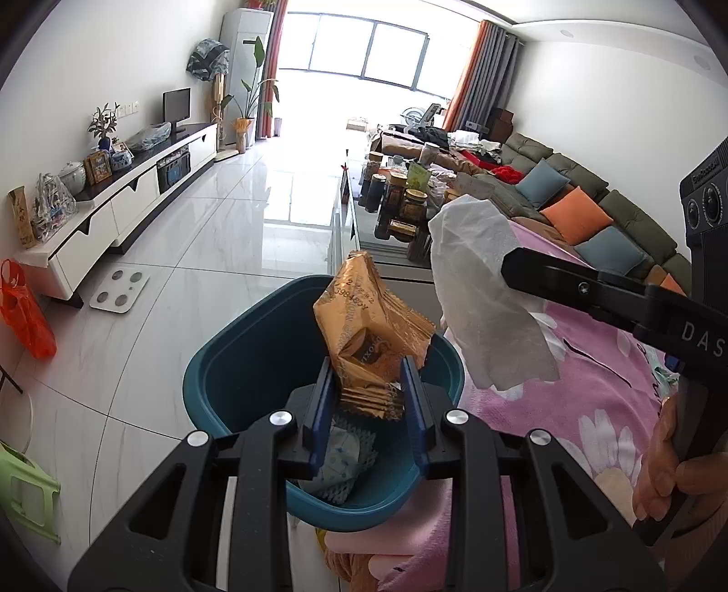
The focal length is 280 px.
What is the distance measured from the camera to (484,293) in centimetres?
13.1

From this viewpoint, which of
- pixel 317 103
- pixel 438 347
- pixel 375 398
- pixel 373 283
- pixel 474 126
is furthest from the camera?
pixel 317 103

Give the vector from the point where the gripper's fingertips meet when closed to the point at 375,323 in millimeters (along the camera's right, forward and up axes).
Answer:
(4, 3, 21)

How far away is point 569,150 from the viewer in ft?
5.74

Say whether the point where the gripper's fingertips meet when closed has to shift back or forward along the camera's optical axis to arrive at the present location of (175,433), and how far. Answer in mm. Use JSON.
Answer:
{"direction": "forward", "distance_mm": 459}

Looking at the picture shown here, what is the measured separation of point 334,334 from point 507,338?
0.290 feet

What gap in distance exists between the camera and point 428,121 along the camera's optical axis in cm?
267.1

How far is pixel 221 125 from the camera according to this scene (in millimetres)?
2063

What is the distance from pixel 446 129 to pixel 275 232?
8.527 feet

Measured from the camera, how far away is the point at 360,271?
0.509 ft

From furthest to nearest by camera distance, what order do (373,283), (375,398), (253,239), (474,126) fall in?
1. (474,126)
2. (253,239)
3. (373,283)
4. (375,398)

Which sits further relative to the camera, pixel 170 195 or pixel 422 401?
pixel 170 195

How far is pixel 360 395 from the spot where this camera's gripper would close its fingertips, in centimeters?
1.7

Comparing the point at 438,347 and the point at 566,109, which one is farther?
the point at 566,109

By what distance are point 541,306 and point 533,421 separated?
0.258ft

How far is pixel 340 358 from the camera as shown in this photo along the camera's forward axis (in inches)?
4.74

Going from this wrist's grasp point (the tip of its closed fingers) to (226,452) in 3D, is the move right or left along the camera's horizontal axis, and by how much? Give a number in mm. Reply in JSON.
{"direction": "left", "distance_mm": 41}

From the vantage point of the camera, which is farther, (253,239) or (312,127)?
(312,127)

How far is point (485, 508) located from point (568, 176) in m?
2.37

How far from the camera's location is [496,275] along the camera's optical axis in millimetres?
127

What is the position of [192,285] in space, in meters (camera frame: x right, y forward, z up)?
(-0.743, 1.023, 0.036)

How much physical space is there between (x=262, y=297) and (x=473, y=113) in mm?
3166

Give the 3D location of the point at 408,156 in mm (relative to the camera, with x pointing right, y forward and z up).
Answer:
(298, 1844, 988)

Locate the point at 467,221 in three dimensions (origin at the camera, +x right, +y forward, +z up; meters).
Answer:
(0.054, 0.141, 0.039)

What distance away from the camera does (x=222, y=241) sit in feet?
4.20

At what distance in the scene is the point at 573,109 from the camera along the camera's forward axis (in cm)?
161.5

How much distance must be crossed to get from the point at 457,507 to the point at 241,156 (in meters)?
2.89
